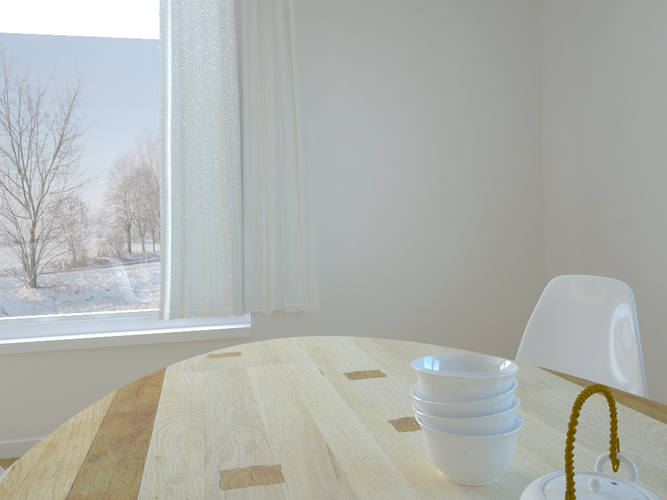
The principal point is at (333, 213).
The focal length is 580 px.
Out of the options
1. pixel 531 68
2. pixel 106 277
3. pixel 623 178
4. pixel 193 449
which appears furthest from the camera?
pixel 531 68

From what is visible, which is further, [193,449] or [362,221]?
[362,221]

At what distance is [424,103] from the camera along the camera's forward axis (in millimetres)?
3177

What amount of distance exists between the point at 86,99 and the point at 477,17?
2141 mm

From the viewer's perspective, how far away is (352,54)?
121 inches

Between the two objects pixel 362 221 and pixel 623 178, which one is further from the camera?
pixel 362 221

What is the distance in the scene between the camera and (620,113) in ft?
8.92

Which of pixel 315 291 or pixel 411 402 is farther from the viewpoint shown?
pixel 315 291

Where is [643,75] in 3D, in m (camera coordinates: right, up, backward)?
(1.38, 0.62, -2.57)

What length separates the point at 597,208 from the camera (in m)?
2.89

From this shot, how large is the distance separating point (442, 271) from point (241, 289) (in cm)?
112

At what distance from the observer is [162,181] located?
2.84m

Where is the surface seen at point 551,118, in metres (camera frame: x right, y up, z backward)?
(1.23, 0.54, -3.25)

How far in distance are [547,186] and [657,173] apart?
0.82 metres

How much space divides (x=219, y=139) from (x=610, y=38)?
195 cm

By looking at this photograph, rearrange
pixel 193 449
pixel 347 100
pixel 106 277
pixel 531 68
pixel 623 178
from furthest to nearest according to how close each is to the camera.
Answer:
1. pixel 531 68
2. pixel 347 100
3. pixel 106 277
4. pixel 623 178
5. pixel 193 449

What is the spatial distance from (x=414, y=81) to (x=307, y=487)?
266 centimetres

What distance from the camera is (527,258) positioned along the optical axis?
10.9ft

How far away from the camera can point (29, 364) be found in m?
2.72

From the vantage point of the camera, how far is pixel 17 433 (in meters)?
2.71

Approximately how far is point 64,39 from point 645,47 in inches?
108

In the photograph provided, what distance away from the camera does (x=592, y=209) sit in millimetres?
2927

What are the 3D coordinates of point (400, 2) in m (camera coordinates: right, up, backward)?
(0.37, 1.16, -3.15)
